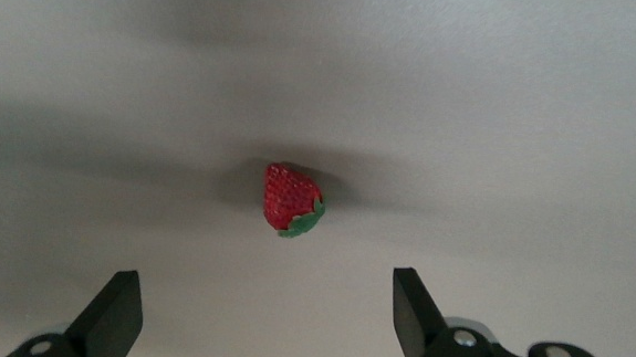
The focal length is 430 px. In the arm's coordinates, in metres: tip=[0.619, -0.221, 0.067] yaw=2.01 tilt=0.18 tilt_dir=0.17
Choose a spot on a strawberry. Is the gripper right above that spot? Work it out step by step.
Strawberry: at (294, 207)
Where the gripper would land: (277, 210)
Offset right in the picture ≈ 0.008 m
Offset up in the picture ≈ 0.002 m
Picture right, in the arm's axes = (cos(yaw), sin(yaw)) = (cos(2.01), sin(2.01)) = (-0.425, 0.905)
Picture up, in the arm's axes = (-sin(yaw), cos(yaw)) = (-0.905, -0.425)
Move = offset right * picture right + offset up * picture up = 0.008 * (-0.425, 0.905) + 0.002 * (-0.905, -0.425) = (-0.005, 0.006) m
Target = tip + move = (0.619, -0.221) + (-0.005, 0.006) = (0.614, -0.215) m
Distance to move = sqrt((-0.005)^2 + 0.006^2) = 0.008 m
Lined up (within 0.02 m)? 0.008 < 0.02, so yes
